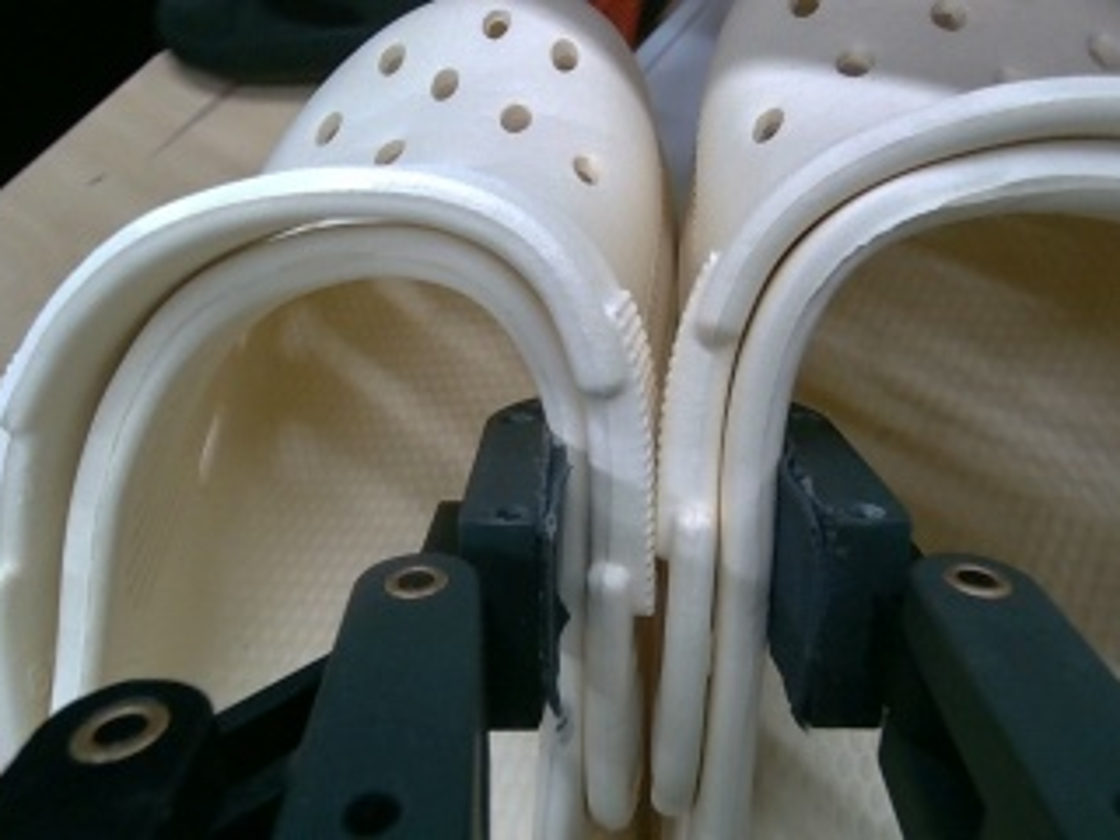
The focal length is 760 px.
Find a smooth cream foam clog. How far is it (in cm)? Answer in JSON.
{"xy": [484, 211], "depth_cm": 8.7}
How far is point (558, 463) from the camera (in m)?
0.092
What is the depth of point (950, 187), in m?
0.081
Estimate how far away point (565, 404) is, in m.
0.095
